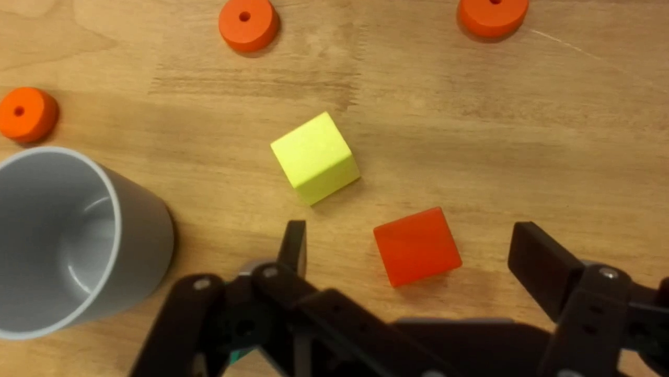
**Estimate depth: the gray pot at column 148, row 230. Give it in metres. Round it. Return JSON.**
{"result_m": 0.19}

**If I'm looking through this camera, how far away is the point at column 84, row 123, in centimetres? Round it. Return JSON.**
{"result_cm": 25}

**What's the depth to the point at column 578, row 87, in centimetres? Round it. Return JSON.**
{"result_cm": 21}

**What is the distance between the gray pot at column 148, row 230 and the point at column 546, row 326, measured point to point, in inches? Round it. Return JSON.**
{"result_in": 8}

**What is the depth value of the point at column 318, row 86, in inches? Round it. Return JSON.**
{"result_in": 9}

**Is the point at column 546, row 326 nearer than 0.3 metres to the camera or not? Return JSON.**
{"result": true}

